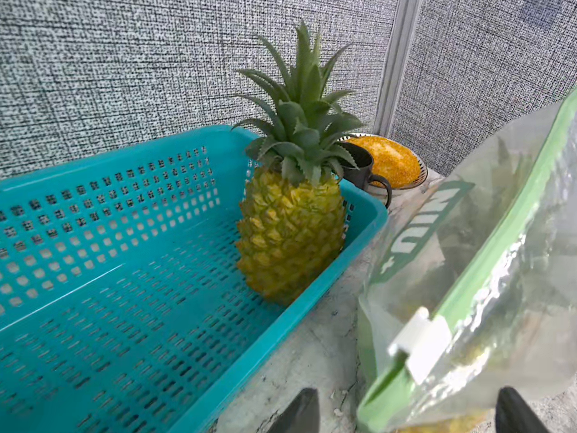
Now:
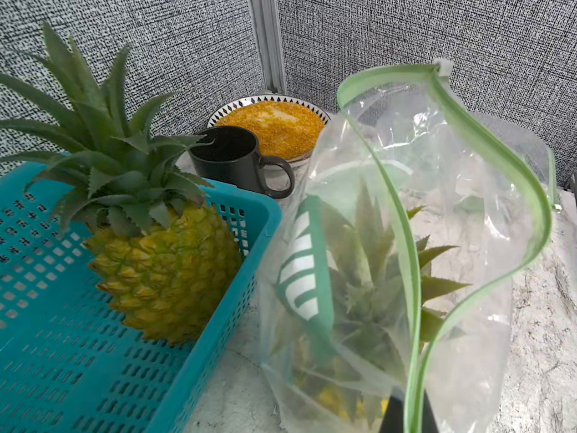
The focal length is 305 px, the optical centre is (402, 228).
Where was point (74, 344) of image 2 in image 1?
[187, 273]
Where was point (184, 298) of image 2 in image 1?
[297, 254]
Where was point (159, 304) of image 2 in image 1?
[278, 253]
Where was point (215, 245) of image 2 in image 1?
[335, 218]
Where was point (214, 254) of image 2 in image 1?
[332, 226]
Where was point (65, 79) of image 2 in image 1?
[303, 55]
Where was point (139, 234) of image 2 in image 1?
[297, 182]
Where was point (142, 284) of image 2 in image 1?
[275, 228]
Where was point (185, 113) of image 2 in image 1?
hidden
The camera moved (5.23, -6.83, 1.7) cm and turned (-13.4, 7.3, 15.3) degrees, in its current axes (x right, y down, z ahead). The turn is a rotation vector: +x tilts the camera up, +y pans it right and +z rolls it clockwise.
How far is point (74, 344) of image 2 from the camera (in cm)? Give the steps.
Same point in image 1: (187, 273)
Lens distortion: small, but non-square pixels can throw off triangulation
Depth ≈ 29.9 cm
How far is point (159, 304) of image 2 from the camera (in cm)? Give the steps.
Same point in image 1: (278, 253)
Lens distortion: small
With the camera's turn undone = (278, 253) rotated by (13.4, -7.3, -15.3) degrees = (233, 221)
Parallax in y = 221 - 304 = -83 px
Pixels from centre = 221 - 228 = -7 px
Depth = (focal length × move down - pixels from centre × move ahead) / parallax = (305 × (-6.83) - (-7) × 1.7) / (-83) = (-2083.15 - (-11.9)) / (-83) = -2071.25 / (-83) = 25.0 cm
